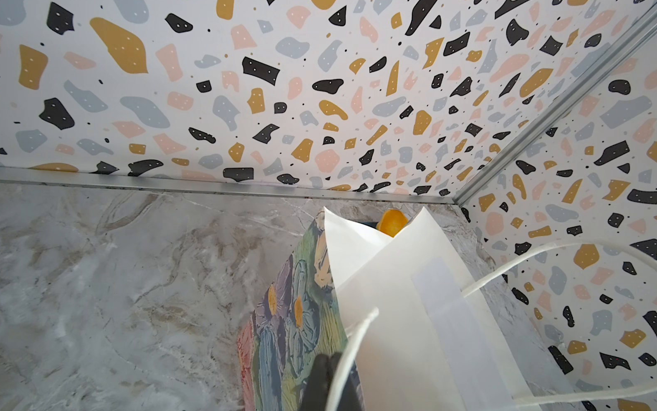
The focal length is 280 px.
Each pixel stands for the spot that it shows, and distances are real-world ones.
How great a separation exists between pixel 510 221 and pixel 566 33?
41.7 cm

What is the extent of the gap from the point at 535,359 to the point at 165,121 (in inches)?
32.07

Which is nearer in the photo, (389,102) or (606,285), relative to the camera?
(389,102)

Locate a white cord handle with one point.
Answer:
(347, 351)

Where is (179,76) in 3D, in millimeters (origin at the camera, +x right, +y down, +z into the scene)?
(-195, -157, 369)

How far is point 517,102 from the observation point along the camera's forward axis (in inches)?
24.67

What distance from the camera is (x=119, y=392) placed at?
0.29 meters

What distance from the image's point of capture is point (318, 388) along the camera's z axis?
0.08 metres

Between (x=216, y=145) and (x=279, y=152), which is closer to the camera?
(x=216, y=145)

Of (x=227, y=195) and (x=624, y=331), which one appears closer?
(x=227, y=195)

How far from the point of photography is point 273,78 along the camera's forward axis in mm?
413

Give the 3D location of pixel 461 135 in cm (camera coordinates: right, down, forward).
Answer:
(31.2, -15.2, 65.6)

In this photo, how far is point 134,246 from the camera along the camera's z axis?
1.237 feet

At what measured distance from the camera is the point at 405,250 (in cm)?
25.3

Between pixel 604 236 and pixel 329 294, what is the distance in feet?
2.44

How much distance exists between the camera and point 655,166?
550mm

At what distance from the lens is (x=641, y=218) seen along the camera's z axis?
0.56 metres

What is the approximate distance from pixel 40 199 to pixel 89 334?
7.41 inches
